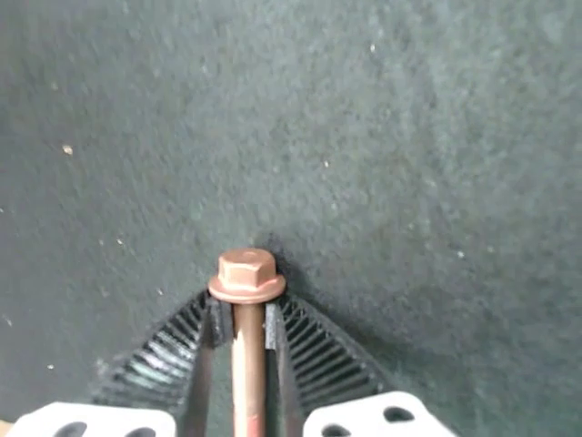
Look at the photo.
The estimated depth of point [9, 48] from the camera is 16.2 cm.
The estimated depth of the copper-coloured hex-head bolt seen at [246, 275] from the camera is 11.0 cm.
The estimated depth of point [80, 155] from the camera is 15.6 cm.
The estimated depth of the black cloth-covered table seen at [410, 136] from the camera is 9.1 cm.
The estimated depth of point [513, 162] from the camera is 8.2 cm.
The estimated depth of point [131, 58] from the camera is 13.0 cm.
